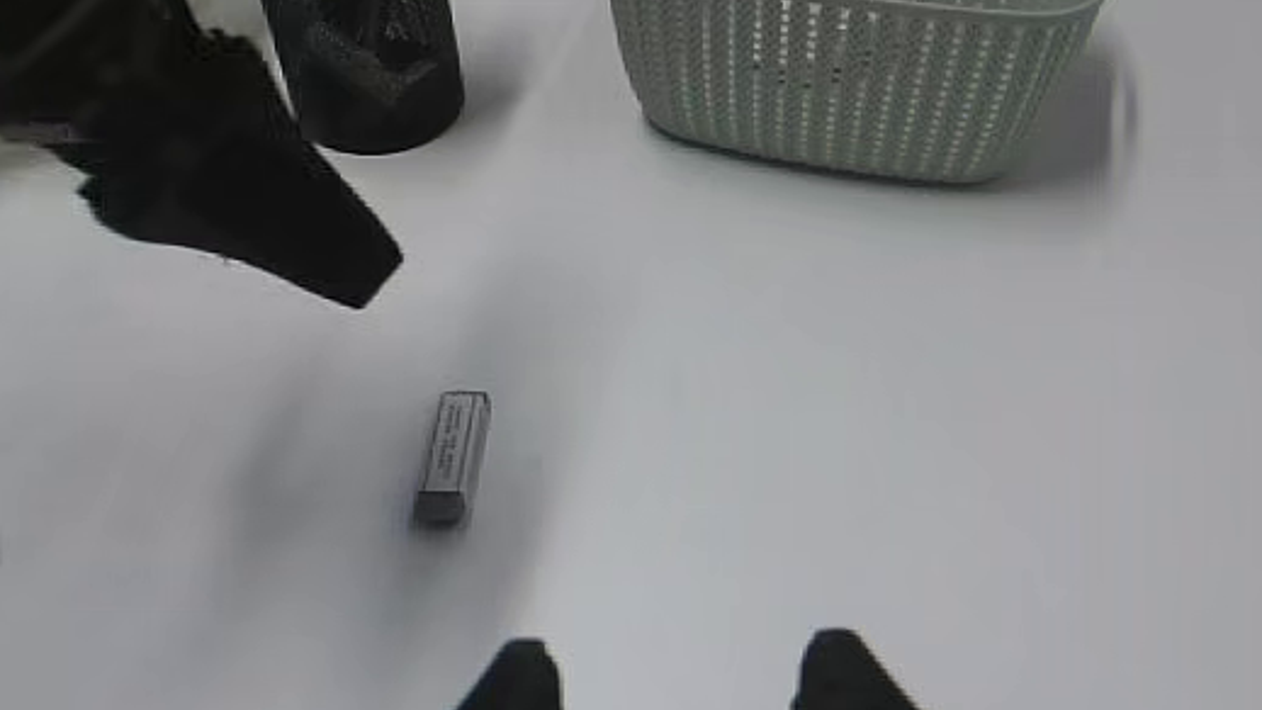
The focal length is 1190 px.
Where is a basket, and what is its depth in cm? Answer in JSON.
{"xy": [871, 59], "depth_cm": 45.0}
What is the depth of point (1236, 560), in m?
0.390
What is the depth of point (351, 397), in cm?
42.8
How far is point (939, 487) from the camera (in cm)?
40.7
